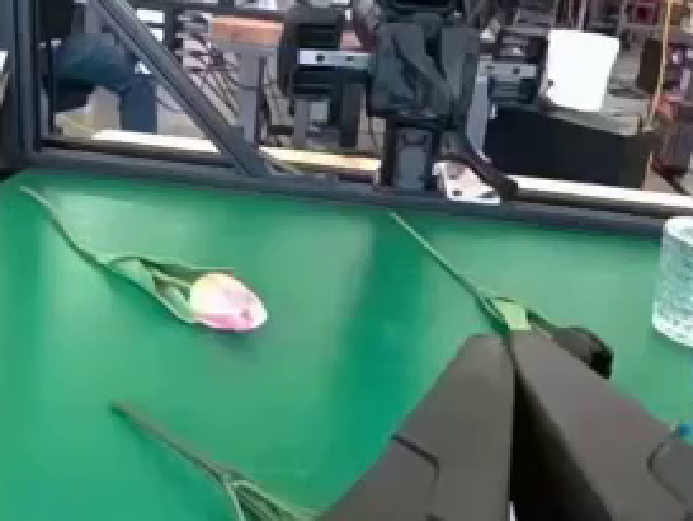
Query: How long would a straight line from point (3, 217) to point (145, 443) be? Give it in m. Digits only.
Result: 0.342
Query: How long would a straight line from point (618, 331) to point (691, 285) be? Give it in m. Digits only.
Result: 0.060
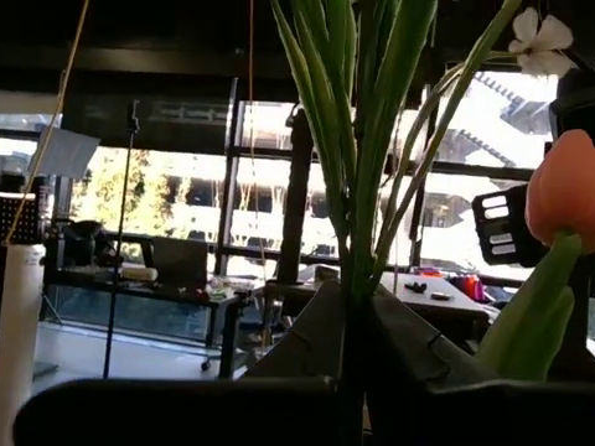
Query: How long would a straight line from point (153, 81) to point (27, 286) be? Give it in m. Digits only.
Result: 2.222
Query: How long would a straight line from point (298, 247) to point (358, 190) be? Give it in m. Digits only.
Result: 0.809
